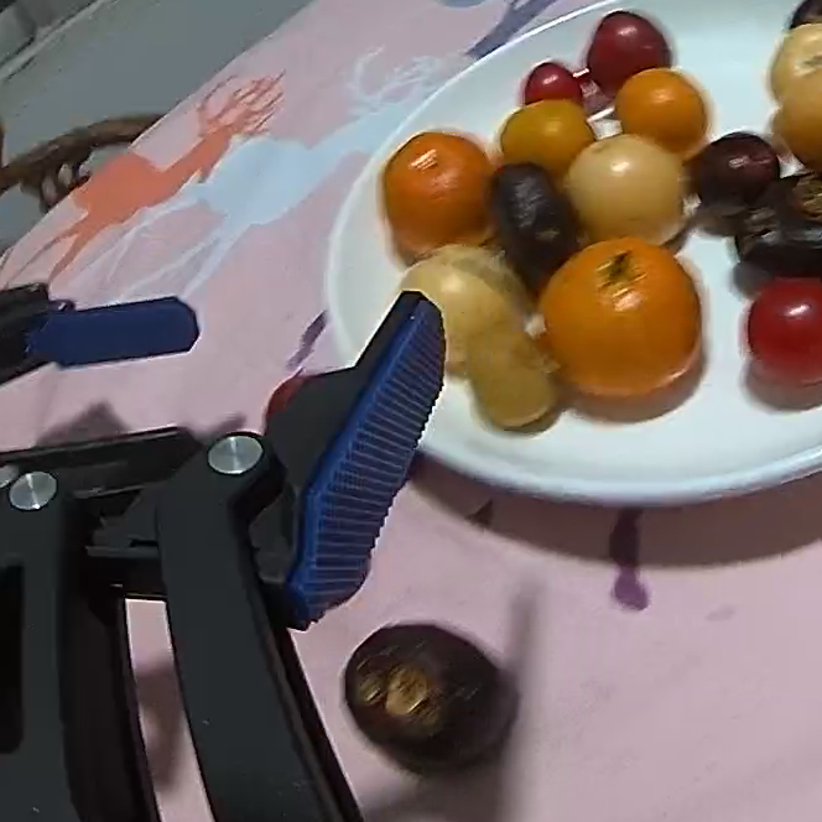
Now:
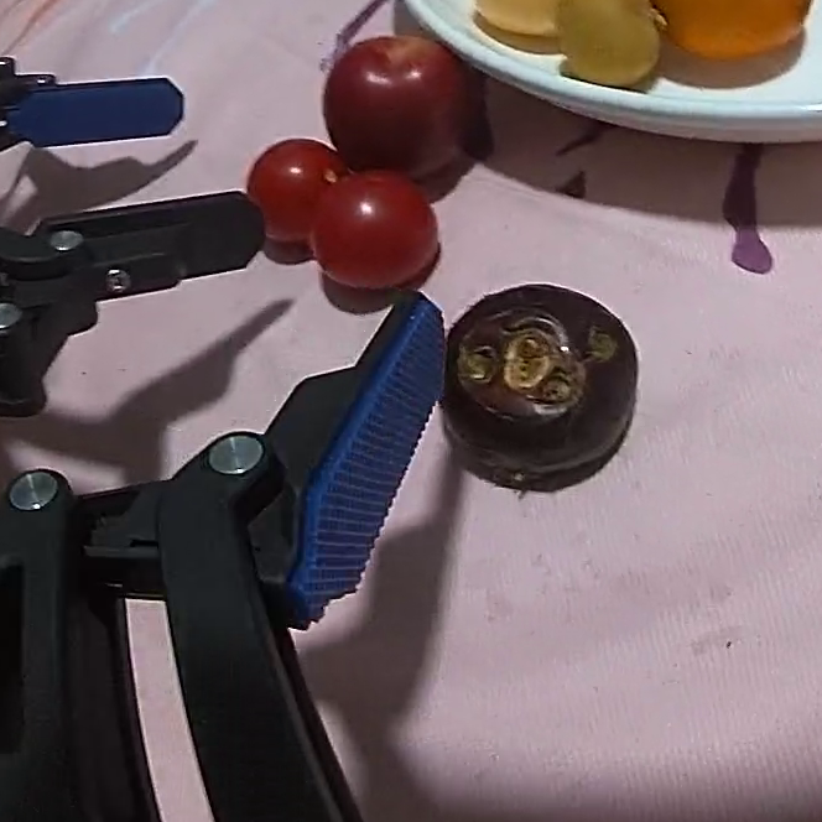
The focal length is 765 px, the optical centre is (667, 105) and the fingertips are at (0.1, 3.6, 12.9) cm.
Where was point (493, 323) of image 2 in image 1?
[383, 656]
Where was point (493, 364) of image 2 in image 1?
[380, 690]
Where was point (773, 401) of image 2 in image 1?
[628, 733]
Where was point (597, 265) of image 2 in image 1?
[486, 603]
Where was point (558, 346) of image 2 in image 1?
[431, 680]
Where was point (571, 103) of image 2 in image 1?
[450, 468]
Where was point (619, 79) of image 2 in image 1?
[518, 422]
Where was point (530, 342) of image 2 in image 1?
[410, 674]
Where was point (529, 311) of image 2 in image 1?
[412, 648]
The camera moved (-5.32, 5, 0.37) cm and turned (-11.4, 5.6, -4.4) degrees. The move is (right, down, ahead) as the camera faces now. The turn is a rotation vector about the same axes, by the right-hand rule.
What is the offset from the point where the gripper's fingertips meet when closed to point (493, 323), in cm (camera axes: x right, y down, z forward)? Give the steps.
Same point in image 1: (383, 656)
Lens distortion: too large to triangulate
Estimated depth ≈ 14.2 cm
Right of the camera ≈ -3.4 cm
Down from the camera ≈ 4.2 cm
From the fingertips = (right, down, depth) − fingertips = (-3.4, 4.2, 14.2) − (0.1, 3.6, 12.9) = (-3.5, 0.6, 1.3) cm
Between the fingers? maybe
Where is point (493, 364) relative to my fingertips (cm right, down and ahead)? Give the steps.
Same point in image 1: (380, 690)
Lens distortion: too large to triangulate
Estimated depth ≈ 13.7 cm
Right of the camera ≈ -3.3 cm
Down from the camera ≈ 4.9 cm
From the fingertips = (right, down, depth) − fingertips = (-3.3, 4.9, 13.7) − (0.1, 3.6, 12.9) = (-3.4, 1.3, 0.8) cm
Between the fingers? maybe
